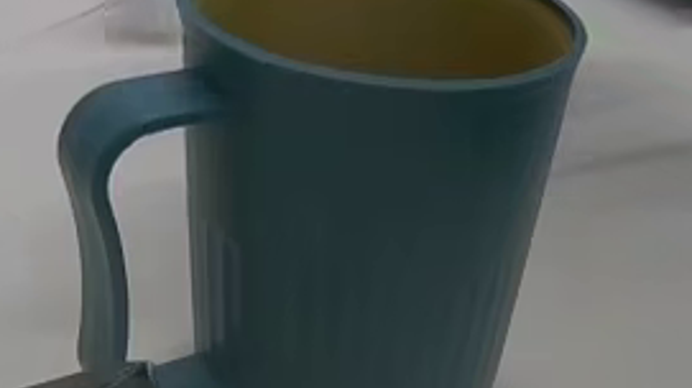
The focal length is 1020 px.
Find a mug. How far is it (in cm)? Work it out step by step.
Location: (368, 213)
Edges: (65, 125), (526, 250)
Span in the image = sqrt((526 - 65)^2 + (250 - 125)^2) = 478 px
True span ≈ 9.1 cm
Depth = focal length * true span / span in the image = 1020 * 9.1 / 478 = 19.4 cm
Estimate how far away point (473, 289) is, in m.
0.203
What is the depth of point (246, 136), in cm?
17.8
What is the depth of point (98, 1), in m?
0.424
